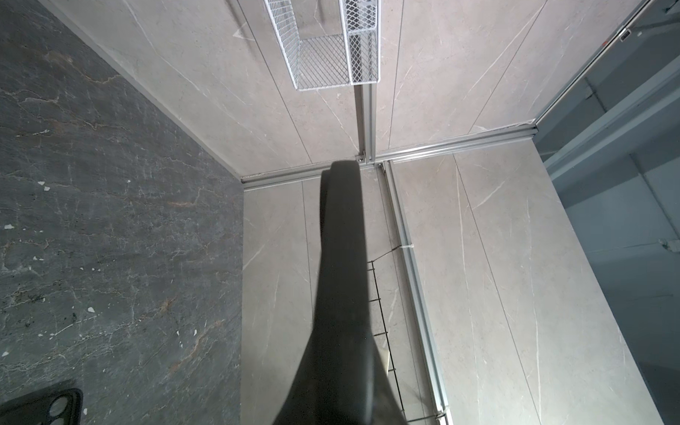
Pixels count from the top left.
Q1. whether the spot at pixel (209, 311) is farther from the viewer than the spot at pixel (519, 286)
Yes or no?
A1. No

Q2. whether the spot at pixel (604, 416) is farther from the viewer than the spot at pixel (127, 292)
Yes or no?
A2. Yes

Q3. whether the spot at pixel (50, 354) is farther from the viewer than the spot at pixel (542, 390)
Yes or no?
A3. No

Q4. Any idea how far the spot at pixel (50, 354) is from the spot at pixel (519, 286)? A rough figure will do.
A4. approx 0.88m

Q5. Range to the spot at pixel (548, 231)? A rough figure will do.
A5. 0.70m or so.

